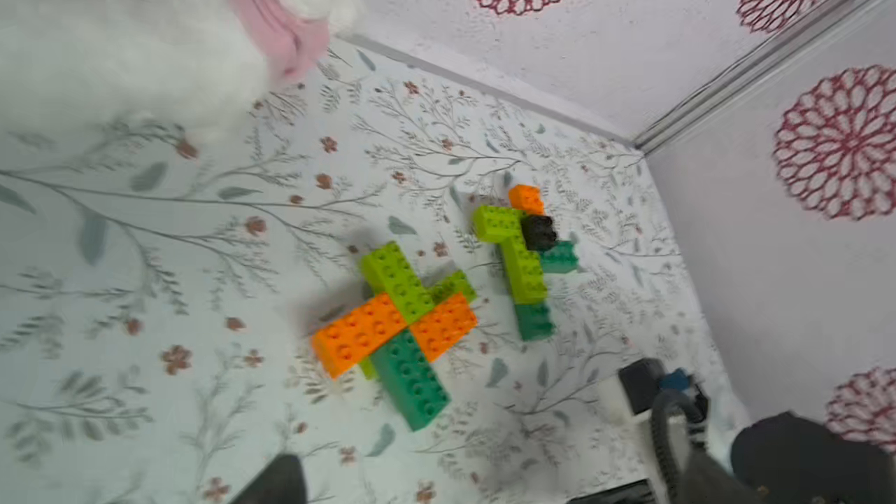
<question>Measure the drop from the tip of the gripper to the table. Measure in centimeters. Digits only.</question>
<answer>27.5</answer>
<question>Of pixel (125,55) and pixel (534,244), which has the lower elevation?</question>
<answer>pixel (534,244)</answer>
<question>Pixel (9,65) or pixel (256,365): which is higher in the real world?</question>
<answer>pixel (9,65)</answer>
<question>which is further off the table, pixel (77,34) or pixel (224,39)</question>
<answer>pixel (77,34)</answer>
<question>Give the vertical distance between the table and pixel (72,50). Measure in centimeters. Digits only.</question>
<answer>11.3</answer>
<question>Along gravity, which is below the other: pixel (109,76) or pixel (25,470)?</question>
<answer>pixel (25,470)</answer>
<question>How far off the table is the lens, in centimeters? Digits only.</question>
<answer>35.9</answer>
